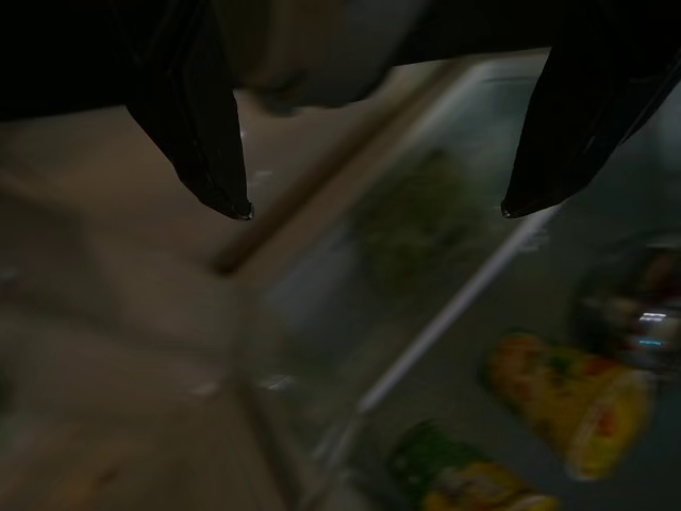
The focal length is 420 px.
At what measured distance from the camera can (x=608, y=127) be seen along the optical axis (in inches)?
2.87

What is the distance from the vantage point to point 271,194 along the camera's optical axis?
1.897 ft

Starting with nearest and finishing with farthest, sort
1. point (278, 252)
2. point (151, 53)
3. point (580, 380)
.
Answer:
point (151, 53), point (580, 380), point (278, 252)

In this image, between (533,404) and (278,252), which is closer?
(533,404)

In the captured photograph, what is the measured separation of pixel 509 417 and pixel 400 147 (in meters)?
0.343

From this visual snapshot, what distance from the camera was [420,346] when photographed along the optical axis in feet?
1.074

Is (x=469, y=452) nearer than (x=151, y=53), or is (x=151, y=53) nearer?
(x=151, y=53)

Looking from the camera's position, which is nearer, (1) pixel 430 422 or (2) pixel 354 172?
(1) pixel 430 422

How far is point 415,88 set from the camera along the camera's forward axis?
58.8 centimetres

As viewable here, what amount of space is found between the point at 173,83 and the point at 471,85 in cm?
56.5

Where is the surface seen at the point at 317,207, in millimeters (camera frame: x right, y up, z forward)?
(-31, 73, 539)

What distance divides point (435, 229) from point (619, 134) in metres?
0.361

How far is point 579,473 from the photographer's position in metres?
0.314

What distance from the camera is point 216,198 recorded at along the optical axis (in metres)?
0.097

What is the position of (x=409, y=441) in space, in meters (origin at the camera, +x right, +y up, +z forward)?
(0.056, -0.147, 0.349)

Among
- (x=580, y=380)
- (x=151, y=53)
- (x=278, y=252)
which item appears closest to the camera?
(x=151, y=53)

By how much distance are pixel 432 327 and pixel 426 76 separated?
0.417 meters

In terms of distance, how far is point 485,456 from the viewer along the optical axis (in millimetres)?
334

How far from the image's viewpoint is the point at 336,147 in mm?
596

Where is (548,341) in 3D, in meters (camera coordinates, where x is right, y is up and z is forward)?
(0.175, -0.065, 0.354)

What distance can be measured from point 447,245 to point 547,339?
0.409 feet

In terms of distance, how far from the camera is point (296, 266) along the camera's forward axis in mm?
516
